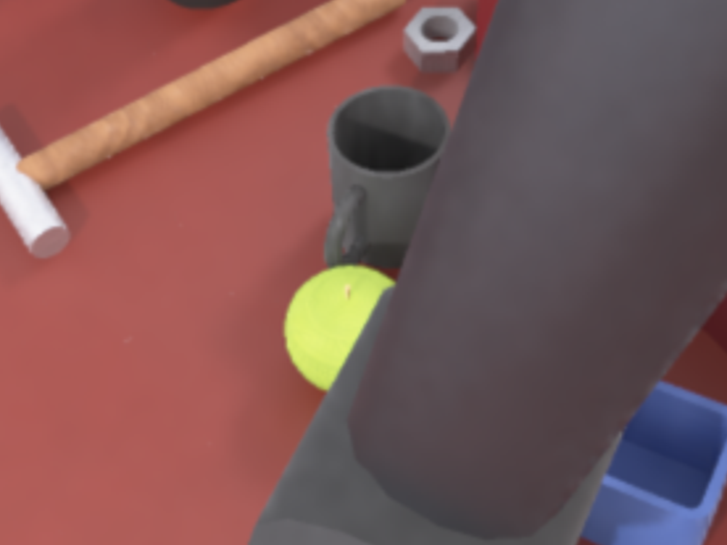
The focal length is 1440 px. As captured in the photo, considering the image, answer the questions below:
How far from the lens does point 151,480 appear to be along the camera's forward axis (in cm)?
79.9

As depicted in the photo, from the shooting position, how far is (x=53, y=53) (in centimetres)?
98.7

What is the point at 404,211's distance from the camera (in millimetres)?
832

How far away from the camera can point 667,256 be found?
0.363 meters

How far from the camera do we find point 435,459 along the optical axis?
48.9 centimetres

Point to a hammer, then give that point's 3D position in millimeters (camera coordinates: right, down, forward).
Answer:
[156, 111], at (-131, -103, 922)

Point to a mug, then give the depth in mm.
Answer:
[372, 198], 822 mm
